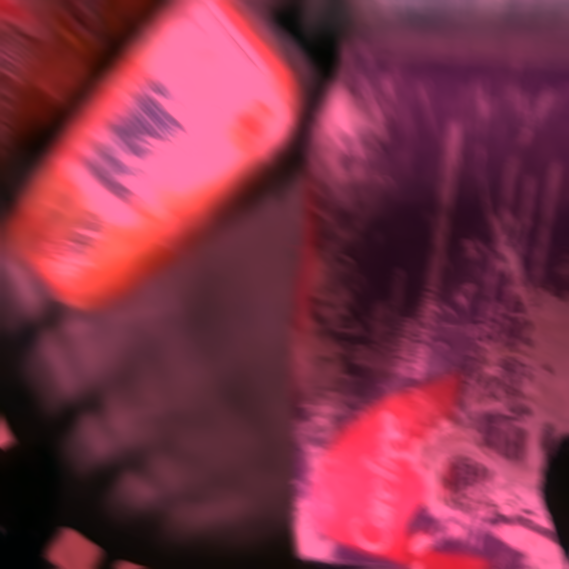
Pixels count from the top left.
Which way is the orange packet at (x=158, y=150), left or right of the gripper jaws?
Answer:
left
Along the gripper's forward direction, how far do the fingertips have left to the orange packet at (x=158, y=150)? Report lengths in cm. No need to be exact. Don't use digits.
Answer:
three centimetres
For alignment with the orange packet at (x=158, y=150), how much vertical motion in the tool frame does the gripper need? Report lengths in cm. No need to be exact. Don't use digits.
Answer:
five centimetres up
